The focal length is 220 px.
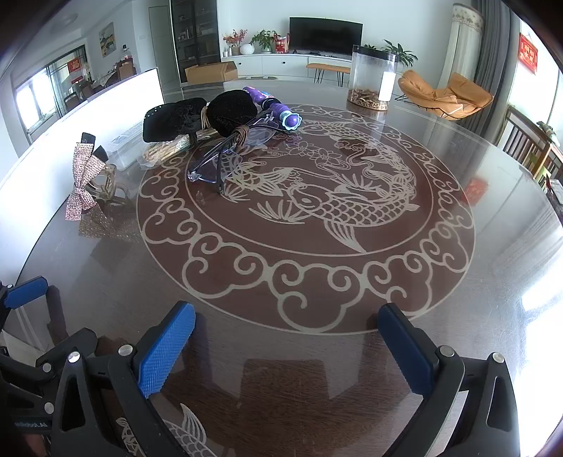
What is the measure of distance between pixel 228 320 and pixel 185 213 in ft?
0.311

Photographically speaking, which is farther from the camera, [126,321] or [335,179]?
[335,179]

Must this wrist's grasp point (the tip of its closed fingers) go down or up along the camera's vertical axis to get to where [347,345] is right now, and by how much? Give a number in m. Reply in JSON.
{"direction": "down", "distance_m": 0.020}

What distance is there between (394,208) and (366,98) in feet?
0.914

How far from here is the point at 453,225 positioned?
0.157m

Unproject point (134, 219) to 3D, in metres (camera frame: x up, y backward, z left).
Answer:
(0.019, -0.159, 0.133)

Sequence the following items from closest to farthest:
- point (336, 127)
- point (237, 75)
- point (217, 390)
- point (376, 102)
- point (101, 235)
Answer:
point (217, 390)
point (101, 235)
point (336, 127)
point (376, 102)
point (237, 75)

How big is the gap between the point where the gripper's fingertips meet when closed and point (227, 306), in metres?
0.036

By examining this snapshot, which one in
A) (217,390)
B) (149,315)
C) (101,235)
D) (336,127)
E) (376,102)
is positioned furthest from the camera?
(376,102)

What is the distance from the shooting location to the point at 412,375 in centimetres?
6.3

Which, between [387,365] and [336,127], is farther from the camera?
[336,127]

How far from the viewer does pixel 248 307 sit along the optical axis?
11.8 cm

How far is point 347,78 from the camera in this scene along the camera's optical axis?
1.927m

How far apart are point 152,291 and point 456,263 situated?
227 millimetres

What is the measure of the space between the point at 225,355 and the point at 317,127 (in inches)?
10.50

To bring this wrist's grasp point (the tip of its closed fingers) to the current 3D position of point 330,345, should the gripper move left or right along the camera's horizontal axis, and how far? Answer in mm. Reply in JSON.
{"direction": "right", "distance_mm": 23}

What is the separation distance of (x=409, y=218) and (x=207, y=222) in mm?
163

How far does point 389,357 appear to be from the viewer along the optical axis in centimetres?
9.8

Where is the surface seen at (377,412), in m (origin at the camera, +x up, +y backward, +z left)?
(-0.091, -0.080, -0.049)

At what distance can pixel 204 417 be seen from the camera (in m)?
0.079

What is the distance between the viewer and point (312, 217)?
6.23 inches

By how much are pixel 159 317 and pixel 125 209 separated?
0.401 feet

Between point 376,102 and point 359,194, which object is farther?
point 376,102

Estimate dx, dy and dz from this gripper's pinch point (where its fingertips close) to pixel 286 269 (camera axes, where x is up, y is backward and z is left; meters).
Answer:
(0.019, -0.004, 0.000)

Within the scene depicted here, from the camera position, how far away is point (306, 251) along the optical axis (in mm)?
141

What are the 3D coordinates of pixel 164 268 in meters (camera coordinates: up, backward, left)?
(-0.019, -0.132, 0.083)

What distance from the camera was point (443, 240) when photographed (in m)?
0.146
